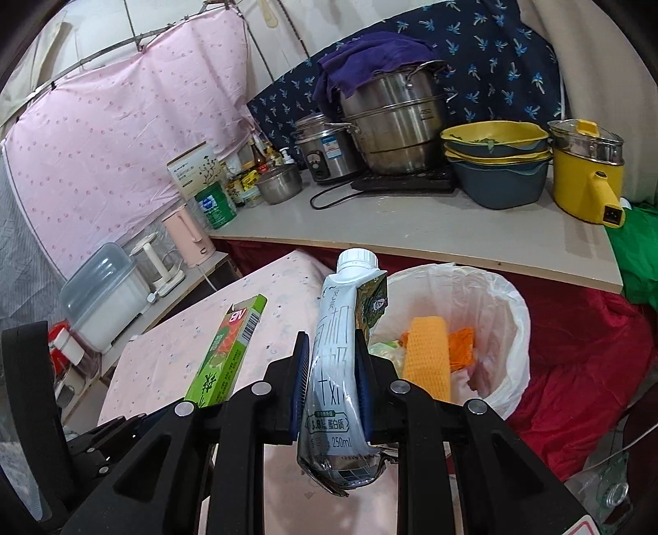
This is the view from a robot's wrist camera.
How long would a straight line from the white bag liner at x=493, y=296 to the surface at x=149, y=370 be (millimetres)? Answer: I'd say 693 millimeters.
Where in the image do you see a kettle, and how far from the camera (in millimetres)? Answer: x=189, y=239, 890 millimeters
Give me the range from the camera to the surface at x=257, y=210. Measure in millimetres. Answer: That's 973 millimeters.
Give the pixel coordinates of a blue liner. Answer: I don't see the blue liner anywhere in the frame.
